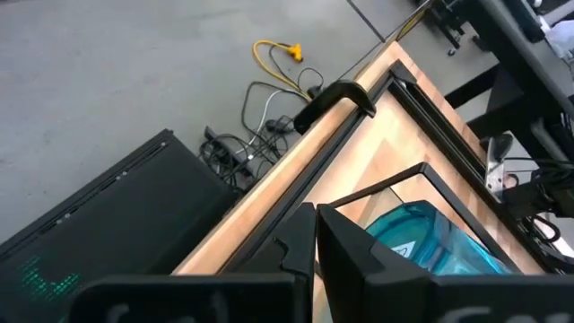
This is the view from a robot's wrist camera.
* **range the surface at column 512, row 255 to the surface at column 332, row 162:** 44.9 cm.
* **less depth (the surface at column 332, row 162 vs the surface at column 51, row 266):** The surface at column 332, row 162.
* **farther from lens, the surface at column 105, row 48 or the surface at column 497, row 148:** The surface at column 105, row 48.
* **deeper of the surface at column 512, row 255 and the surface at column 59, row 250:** The surface at column 512, row 255.
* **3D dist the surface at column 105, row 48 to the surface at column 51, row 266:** 99.9 cm.
